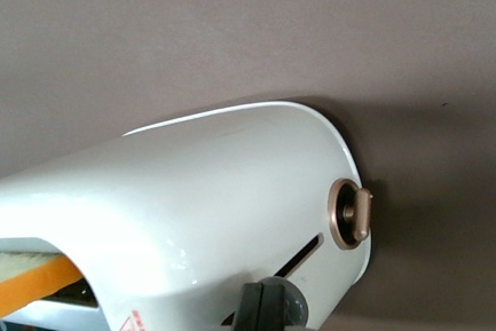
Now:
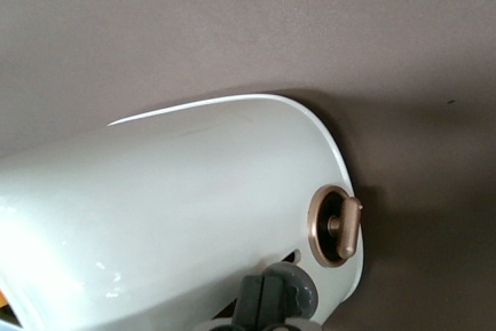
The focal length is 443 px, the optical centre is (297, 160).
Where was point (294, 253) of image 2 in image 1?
[318, 237]
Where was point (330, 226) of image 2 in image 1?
[345, 214]
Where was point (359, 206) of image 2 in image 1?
[369, 196]
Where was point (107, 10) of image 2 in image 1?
[122, 29]
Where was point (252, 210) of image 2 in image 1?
[285, 198]
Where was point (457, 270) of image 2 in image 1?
[453, 251]
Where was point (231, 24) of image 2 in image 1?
[246, 40]
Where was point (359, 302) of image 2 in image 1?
[365, 287]
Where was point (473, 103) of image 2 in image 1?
[463, 105]
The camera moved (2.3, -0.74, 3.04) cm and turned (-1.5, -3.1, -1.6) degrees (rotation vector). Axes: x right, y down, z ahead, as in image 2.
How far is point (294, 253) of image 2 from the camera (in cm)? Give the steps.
Same point in image 1: (318, 237)
Lens distortion: small
Without the rotation = (318, 237) rotated by (1.5, 3.1, 1.6) degrees = (340, 226)
Disparity in x = 340 − 294 = 46 px
Pixels from centre = 340 − 297 = 43 px
Depth = (focal length × move right − pixels from centre × move ahead) / disparity = (443 × 2.3 − 43 × 3.04) / 46 = (1018.9 − 130.72) / 46 = 888.18 / 46 = 19.3 cm
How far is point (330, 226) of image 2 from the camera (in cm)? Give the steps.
Same point in image 1: (345, 214)
Lens distortion: small
Without the rotation = (345, 214) rotated by (1.5, 3.1, 1.6) degrees = (368, 204)
Disparity in x = 368 − 330 = 38 px
Pixels from centre = 368 − 297 = 71 px
Depth = (focal length × move right − pixels from centre × move ahead) / disparity = (443 × 2.3 − 71 × 3.04) / 38 = (1018.9 − 215.84) / 38 = 803.06 / 38 = 21.1 cm
